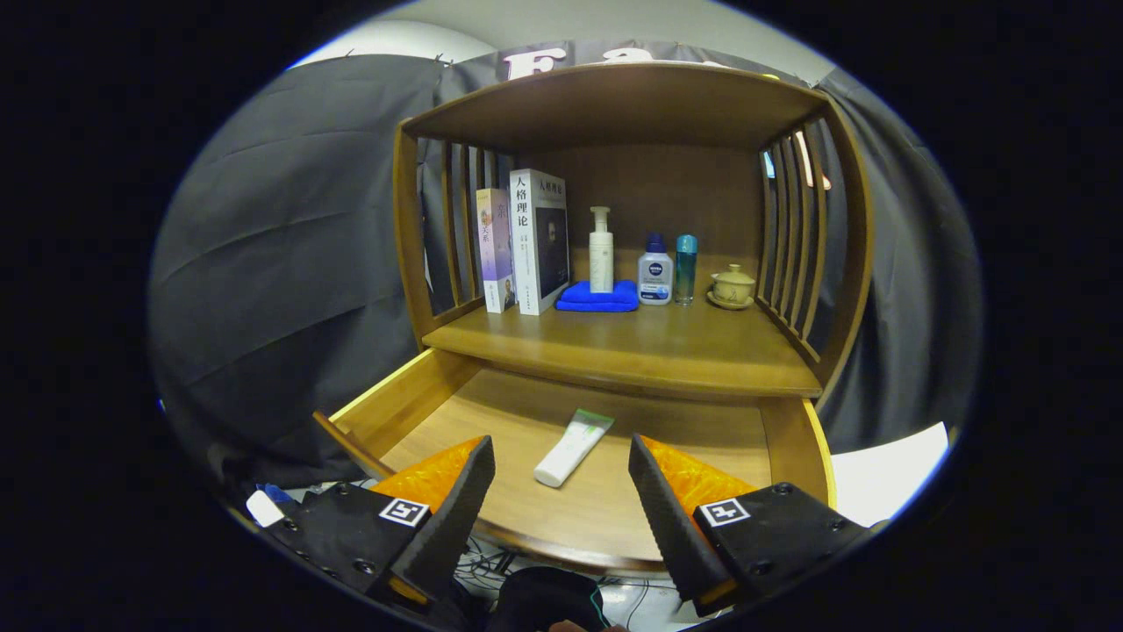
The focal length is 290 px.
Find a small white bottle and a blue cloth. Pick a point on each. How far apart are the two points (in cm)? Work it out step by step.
Small white bottle: pixel (656, 266), depth: about 45.9 cm
Blue cloth: pixel (579, 299), depth: about 47.1 cm
Offset in the image plane: about 14.6 cm
Depth offset = 47.1 - 45.9 = 1.2 cm
Straight-line distance = sqrt(offset in the image plane^2 + depth offset^2) = sqrt(14.6^2 + 1.2^2) = 14.6 cm
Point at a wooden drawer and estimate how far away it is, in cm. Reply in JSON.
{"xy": [450, 400], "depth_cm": 42.3}
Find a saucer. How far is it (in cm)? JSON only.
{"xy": [723, 304], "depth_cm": 45.2}
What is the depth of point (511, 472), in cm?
29.3
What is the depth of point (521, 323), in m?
0.429
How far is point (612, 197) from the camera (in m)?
0.534
